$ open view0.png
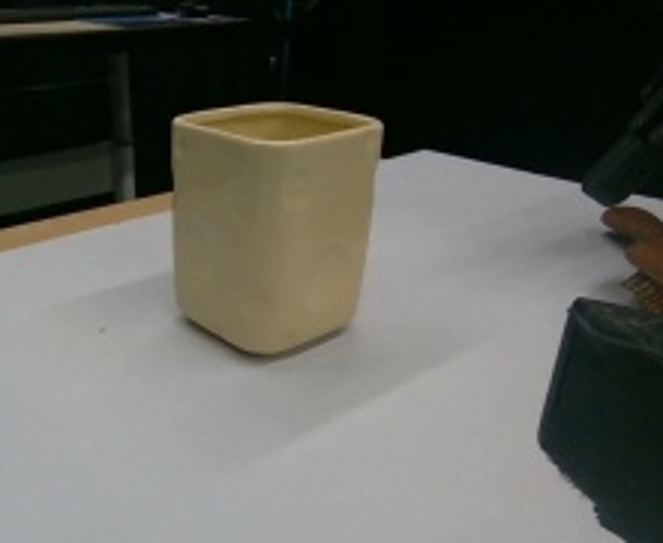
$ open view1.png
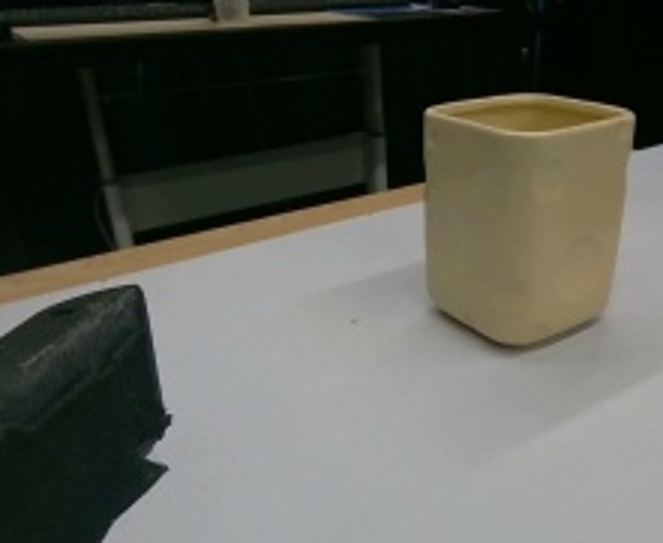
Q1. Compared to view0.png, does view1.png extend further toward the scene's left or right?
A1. Left

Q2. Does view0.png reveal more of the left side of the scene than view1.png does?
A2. No

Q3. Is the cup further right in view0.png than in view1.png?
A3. No

